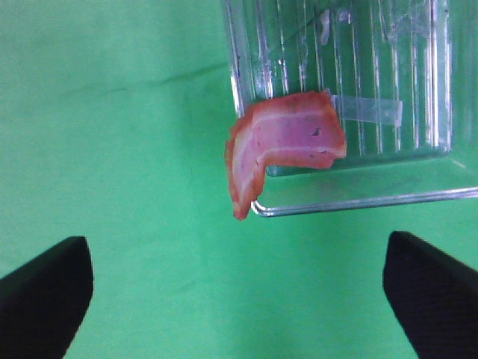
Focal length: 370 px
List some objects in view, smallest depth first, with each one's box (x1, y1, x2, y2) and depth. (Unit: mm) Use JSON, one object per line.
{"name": "clear plastic tray", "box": [223, 0, 478, 216], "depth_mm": 224}
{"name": "pink meat slice", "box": [226, 91, 347, 220], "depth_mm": 234}

